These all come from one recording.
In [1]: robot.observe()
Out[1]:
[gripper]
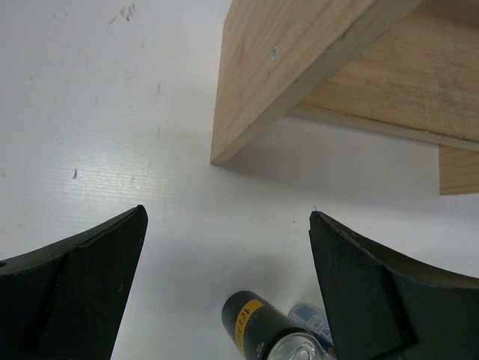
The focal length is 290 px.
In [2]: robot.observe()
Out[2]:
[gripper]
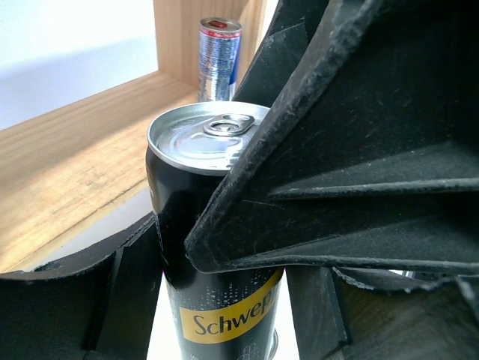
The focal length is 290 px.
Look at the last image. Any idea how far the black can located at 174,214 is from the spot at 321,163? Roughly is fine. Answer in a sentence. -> The segment joining the black can located at 174,214 and the spot at 321,163 has a length of 51 millimeters.
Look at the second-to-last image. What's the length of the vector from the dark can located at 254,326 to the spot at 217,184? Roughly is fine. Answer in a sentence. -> The distance from the dark can located at 254,326 to the spot at 217,184 is 176 millimeters.
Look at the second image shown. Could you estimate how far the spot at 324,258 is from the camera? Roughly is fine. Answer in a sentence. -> As far as I can tell, the spot at 324,258 is 73 millimeters from the camera.
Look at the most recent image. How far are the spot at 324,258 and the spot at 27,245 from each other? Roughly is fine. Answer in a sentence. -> In the real scene, the spot at 324,258 and the spot at 27,245 are separated by 294 millimeters, point to point.
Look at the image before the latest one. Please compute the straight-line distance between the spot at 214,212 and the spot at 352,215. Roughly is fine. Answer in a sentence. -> distance from the spot at 214,212 to the spot at 352,215 is roughly 205 millimeters
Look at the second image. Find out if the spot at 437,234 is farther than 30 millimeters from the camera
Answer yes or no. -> yes
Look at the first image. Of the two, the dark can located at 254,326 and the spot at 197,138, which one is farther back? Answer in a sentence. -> Between the dark can located at 254,326 and the spot at 197,138, the one lying at greater depth is the spot at 197,138.
